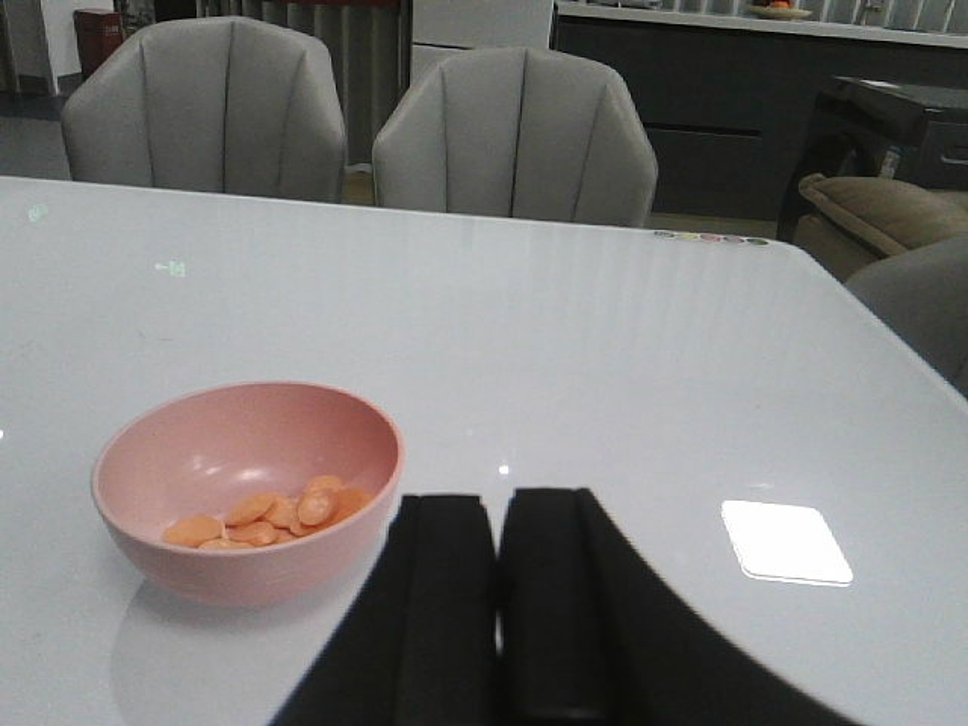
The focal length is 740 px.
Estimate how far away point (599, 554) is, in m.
0.099
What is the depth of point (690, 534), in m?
0.401
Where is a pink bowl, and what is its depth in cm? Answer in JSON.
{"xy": [220, 445], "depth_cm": 38.6}
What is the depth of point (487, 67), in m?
1.257
